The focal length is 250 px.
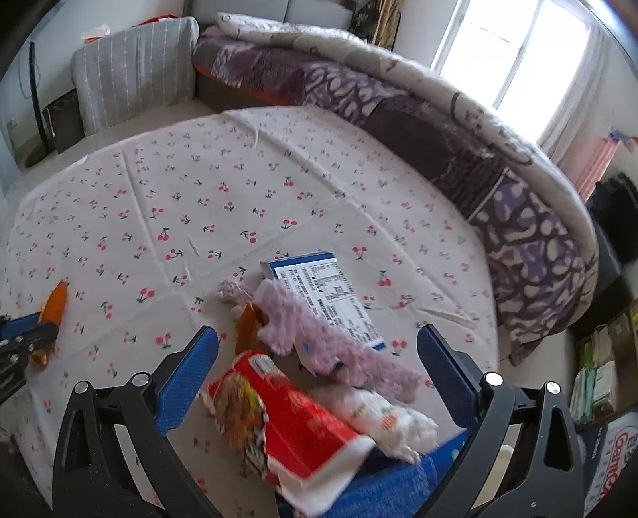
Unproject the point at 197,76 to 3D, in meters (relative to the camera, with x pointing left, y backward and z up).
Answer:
(0.627, -0.886, 0.956)

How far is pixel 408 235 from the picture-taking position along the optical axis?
0.878 ft

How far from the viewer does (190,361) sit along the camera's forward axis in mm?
79

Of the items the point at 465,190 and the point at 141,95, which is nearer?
the point at 465,190

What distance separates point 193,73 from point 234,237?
1280 millimetres

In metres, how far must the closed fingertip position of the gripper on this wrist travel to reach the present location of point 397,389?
0.074

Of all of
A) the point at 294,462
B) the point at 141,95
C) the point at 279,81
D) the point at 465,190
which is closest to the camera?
the point at 294,462

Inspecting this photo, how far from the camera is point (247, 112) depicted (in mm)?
368

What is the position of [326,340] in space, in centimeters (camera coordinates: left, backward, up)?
(-0.4, -12.5, -4.2)

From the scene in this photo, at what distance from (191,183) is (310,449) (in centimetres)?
27.9

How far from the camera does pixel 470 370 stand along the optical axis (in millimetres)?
69

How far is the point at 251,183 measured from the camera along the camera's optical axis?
265 millimetres

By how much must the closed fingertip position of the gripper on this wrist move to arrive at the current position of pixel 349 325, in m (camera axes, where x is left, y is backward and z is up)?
(-0.020, -0.037, -0.008)

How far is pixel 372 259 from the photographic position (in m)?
0.235

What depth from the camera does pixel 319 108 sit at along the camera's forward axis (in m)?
0.458

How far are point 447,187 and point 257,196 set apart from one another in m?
0.306

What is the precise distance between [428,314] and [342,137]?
31.2 cm

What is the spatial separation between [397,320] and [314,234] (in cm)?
11.3

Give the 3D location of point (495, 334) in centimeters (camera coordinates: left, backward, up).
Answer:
(-21.0, -22.8, -8.8)

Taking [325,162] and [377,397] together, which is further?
[325,162]

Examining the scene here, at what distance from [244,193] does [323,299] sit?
6.12 inches

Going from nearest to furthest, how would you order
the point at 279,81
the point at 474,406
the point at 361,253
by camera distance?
the point at 474,406 < the point at 361,253 < the point at 279,81

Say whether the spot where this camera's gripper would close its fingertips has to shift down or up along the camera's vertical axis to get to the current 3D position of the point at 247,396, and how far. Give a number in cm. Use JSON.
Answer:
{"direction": "down", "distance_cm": 2.9}

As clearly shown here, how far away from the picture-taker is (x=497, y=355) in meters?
0.211

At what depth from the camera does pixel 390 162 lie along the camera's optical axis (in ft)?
1.181

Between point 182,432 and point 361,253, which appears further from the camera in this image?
point 361,253

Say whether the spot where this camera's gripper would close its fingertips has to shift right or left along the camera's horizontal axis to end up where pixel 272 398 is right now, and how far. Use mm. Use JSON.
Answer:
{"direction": "left", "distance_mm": 26}
